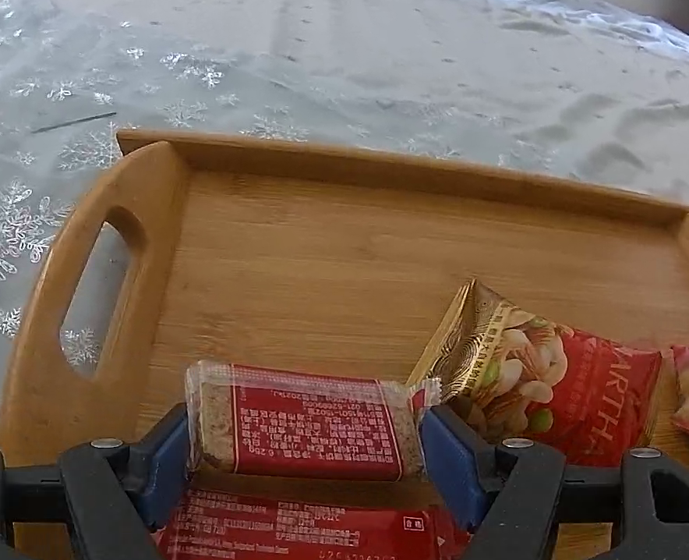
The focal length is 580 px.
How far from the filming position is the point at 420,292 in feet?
0.790

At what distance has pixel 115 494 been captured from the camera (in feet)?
0.263

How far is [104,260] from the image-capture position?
0.712 ft

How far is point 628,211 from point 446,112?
154mm

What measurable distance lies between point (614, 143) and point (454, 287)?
28.4cm

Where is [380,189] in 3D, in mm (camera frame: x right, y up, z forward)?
(19, 46, 297)

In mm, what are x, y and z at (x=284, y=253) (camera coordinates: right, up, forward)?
(-25, 11, 245)

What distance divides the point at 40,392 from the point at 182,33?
0.453 metres

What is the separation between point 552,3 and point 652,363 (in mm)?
1081

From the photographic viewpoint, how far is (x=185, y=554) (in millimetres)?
124

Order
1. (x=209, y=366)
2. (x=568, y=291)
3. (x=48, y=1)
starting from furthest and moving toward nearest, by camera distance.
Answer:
(x=48, y=1) > (x=568, y=291) > (x=209, y=366)

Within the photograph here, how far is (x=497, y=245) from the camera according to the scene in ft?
0.910

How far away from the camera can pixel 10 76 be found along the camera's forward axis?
14.32 inches

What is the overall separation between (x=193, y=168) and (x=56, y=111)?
124 millimetres

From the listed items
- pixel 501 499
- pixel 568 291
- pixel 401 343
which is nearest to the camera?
pixel 501 499

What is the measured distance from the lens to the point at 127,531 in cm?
7.0

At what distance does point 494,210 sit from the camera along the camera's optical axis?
0.997 feet

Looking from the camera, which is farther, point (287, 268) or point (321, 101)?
point (321, 101)

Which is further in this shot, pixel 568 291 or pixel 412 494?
pixel 568 291

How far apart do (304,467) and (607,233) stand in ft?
0.800

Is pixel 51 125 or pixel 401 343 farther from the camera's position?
pixel 51 125

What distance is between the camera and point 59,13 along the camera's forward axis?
1.729ft

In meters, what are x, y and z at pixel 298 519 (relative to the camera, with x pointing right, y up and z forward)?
(-0.011, -0.060, 0.136)
